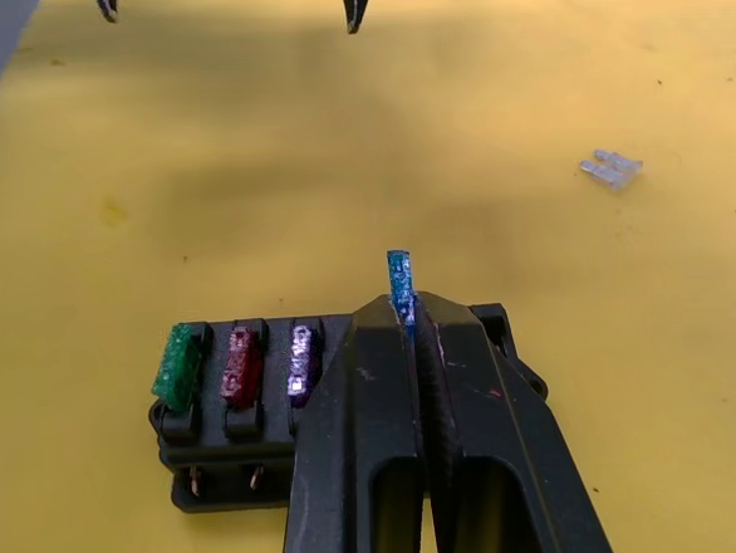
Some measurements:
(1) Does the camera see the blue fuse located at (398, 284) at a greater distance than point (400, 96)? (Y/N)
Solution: N
